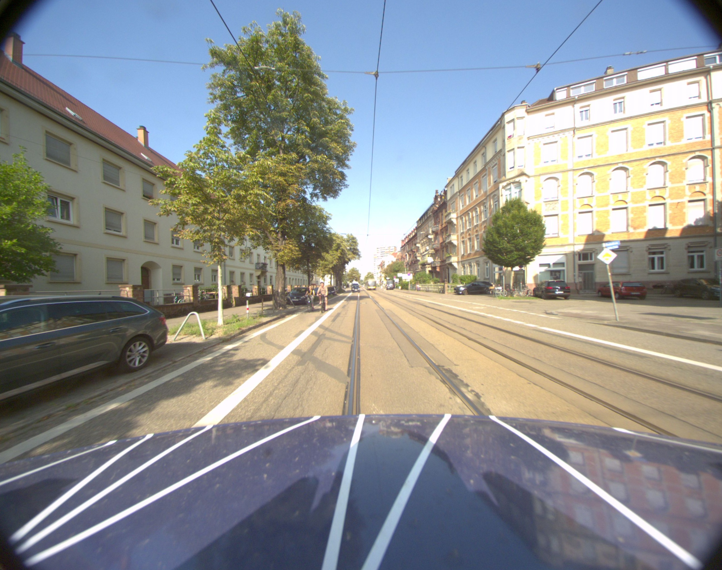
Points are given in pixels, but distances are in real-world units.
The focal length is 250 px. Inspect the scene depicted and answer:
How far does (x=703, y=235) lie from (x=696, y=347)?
27898 mm

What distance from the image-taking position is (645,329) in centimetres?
813

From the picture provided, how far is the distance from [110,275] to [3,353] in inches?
652

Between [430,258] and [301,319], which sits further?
[430,258]

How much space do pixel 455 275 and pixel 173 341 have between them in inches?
1620

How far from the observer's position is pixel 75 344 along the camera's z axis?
3849mm

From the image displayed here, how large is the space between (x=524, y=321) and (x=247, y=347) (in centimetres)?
1046

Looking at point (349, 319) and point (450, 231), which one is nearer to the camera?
point (349, 319)

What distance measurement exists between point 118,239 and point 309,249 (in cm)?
1414

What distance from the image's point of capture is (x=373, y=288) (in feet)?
238

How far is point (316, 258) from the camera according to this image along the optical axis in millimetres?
25726

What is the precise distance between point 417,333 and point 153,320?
702 cm

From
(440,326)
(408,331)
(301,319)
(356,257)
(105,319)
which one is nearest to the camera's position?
(105,319)

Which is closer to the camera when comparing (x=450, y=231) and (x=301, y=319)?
(x=301, y=319)

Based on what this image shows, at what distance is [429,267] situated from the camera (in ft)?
186

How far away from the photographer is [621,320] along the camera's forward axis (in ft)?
32.2

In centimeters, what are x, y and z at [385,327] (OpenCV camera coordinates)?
(88, 151, 965)

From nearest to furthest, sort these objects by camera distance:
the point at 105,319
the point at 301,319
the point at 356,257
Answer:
the point at 105,319 → the point at 301,319 → the point at 356,257

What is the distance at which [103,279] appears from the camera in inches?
589

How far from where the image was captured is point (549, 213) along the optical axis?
26326mm

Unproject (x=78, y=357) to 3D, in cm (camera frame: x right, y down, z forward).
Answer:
(-427, 105, 381)

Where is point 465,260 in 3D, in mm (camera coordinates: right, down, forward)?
(16396, -4430, 40369)

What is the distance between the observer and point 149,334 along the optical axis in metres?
5.23
